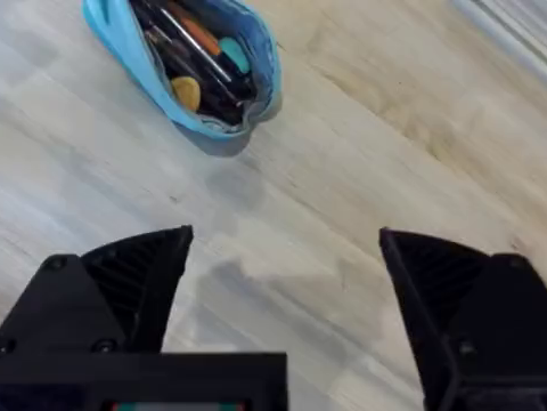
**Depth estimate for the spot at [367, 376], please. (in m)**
approximately 0.442 m

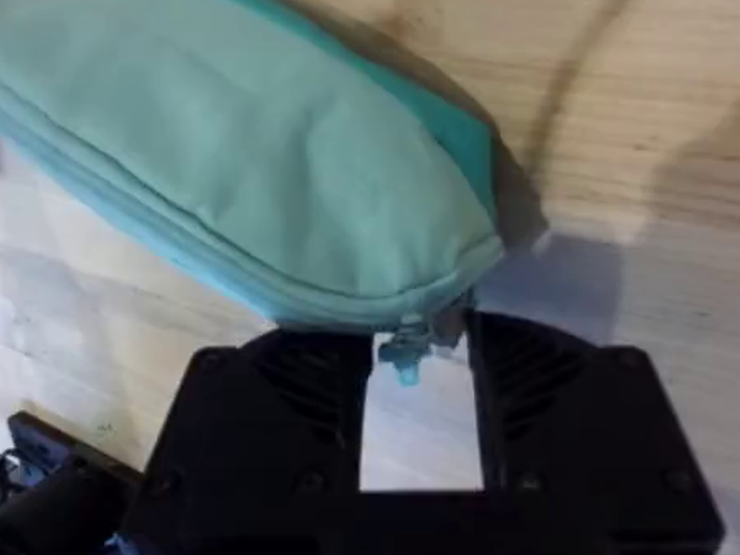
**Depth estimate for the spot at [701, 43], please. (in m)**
approximately 0.164 m

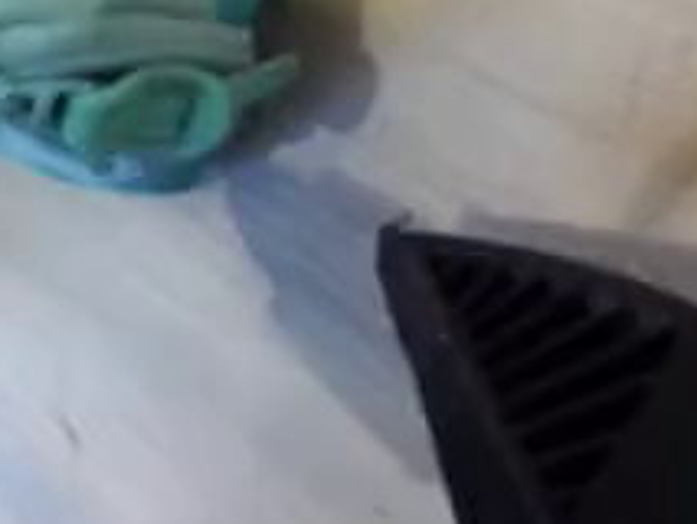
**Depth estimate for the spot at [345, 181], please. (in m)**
approximately 0.243 m

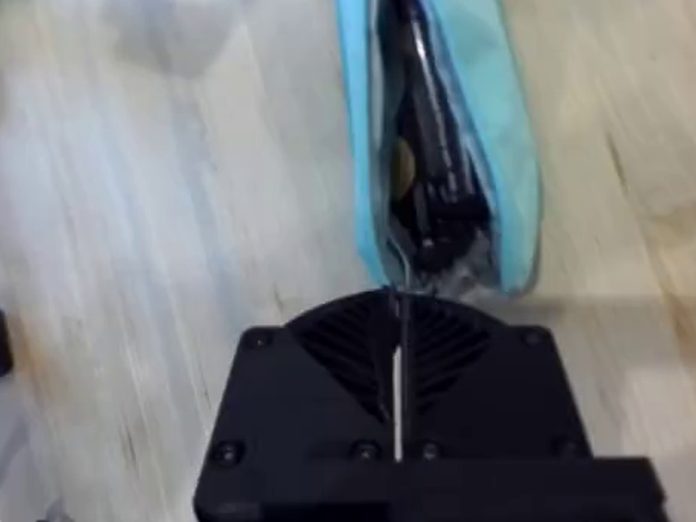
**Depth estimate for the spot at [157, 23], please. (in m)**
approximately 0.371 m

